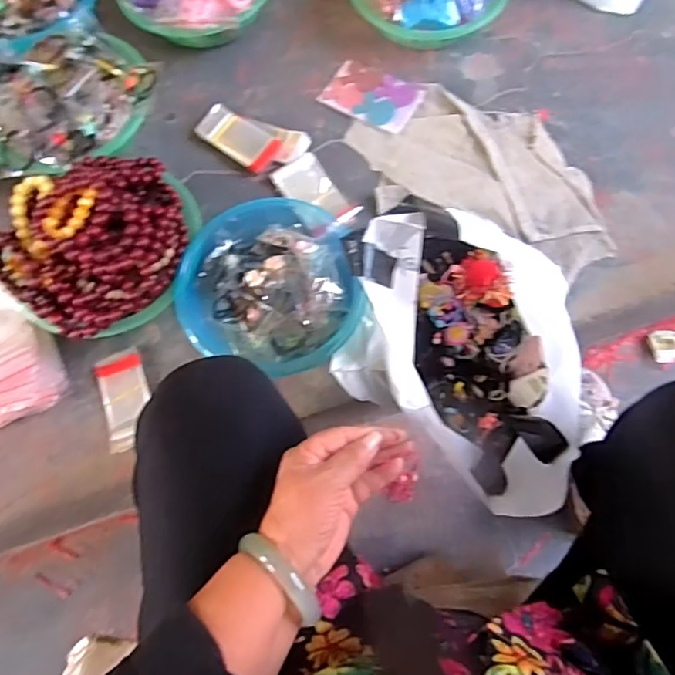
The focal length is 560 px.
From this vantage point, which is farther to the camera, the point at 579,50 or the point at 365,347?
the point at 579,50

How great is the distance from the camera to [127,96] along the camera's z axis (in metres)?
0.778

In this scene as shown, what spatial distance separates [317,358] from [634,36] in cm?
74.5

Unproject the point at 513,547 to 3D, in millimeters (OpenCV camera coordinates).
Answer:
(250, 294, 797)

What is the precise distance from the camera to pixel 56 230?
0.623 metres

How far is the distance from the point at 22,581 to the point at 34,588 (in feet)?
0.074

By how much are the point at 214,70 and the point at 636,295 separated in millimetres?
709

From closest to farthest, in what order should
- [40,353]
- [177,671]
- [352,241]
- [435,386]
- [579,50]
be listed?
1. [177,671]
2. [352,241]
3. [435,386]
4. [40,353]
5. [579,50]

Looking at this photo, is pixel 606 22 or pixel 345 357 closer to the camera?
pixel 345 357

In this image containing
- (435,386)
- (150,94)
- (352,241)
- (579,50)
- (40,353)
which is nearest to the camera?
(352,241)

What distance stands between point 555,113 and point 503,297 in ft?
1.249

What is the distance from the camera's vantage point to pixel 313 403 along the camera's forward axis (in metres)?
0.704

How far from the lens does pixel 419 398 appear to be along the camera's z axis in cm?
50.5

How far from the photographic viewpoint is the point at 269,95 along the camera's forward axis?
2.765 ft

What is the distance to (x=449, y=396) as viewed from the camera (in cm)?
65.1

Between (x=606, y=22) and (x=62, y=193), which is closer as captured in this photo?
(x=62, y=193)

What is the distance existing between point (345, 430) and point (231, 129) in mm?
551

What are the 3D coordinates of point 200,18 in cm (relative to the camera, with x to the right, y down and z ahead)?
(-19.9, -46.8, 80.2)

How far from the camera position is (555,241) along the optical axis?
0.752 meters

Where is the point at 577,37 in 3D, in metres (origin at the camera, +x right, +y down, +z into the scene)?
(0.388, -0.486, 0.874)

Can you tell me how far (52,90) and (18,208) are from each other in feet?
0.688

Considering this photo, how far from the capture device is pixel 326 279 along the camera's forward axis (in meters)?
0.682

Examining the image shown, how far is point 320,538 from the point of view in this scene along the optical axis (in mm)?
395
